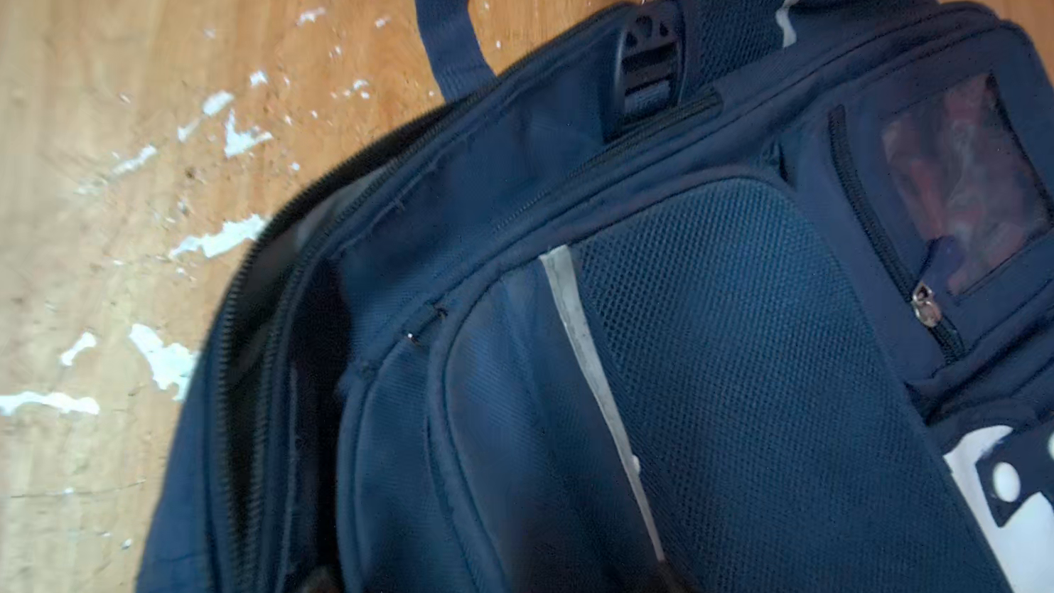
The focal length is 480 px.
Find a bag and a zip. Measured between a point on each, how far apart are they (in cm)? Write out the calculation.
Bag: at (684, 435), depth ≈ 13.7 cm
Zip: at (916, 293), depth ≈ 19.8 cm
Difference across the image ≈ 12.7 cm
Depth difference = 19.8 - 13.7 = 6.1 cm
Straight-line distance = √(difference across the image² + depth difference²) = √(12.7² + 6.1²) = 14.1 cm
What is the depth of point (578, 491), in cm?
12.4
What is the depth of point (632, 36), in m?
0.168
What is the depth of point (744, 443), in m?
0.144
